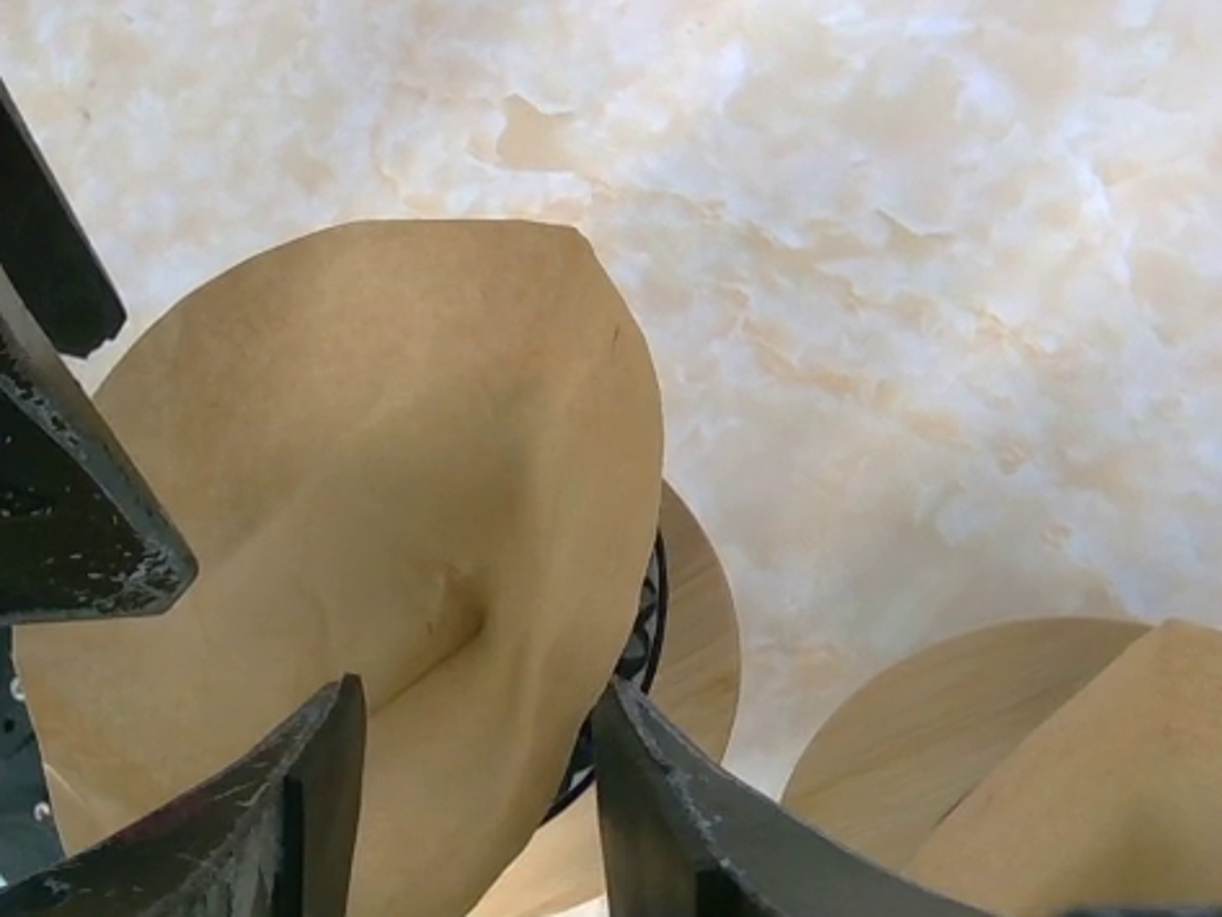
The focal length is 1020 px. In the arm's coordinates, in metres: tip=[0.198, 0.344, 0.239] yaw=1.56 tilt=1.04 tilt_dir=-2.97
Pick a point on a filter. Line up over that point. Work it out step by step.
Filter: pixel (378, 533)
Going straight down, the gripper lands at: (504, 704)
Gap right in the picture: about -0.032 m
Gap up in the picture: about 0.033 m
Picture right, in the arm's axes = (cos(yaw), sin(yaw)) = (cos(1.56), sin(1.56)) = (0.011, 1.000)
Picture up, in the arm's axes = (-sin(yaw), cos(yaw)) = (-1.000, 0.011)
Move = gap right * picture right + gap up * picture up = -0.032 * (0.011, 1.000) + 0.033 * (-1.000, 0.011) = (-0.033, -0.032) m
New position = tip + move = (0.198, 0.344) + (-0.033, -0.032) = (0.165, 0.312) m
Distance to move = sqrt((-0.033)^2 + (-0.032)^2) = 0.046 m
Lined up before the move (within 0.02 m)? 0.046 >= 0.02, so no
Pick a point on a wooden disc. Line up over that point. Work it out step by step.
Wooden disc: pixel (970, 714)
Going straight down, the gripper lands at: (504, 704)
Gap right in the picture: about 0.079 m
Gap up in the picture: about -0.001 m
Picture right, in the arm's axes = (cos(yaw), sin(yaw)) = (cos(1.56), sin(1.56)) = (0.011, 1.000)
Picture up, in the arm's axes = (-sin(yaw), cos(yaw)) = (-1.000, 0.011)
Move = gap right * picture right + gap up * picture up = 0.079 * (0.011, 1.000) + (-0.001) * (-1.000, 0.011) = (0.002, 0.079) m
New position = tip + move = (0.198, 0.344) + (0.002, 0.079) = (0.200, 0.423) m
Distance to move = sqrt(0.002^2 + 0.079^2) = 0.079 m
Lined up before the move (within 0.02 m)? 0.079 >= 0.02, so no
